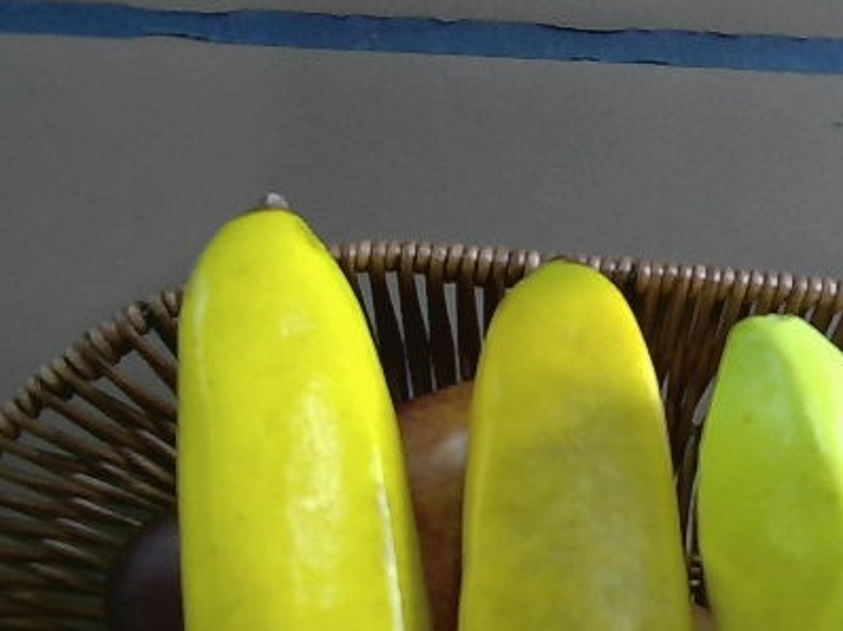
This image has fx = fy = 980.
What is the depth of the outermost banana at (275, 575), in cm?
15.8
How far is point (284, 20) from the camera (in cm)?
27.0
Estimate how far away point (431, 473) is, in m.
0.19
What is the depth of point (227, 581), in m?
0.15
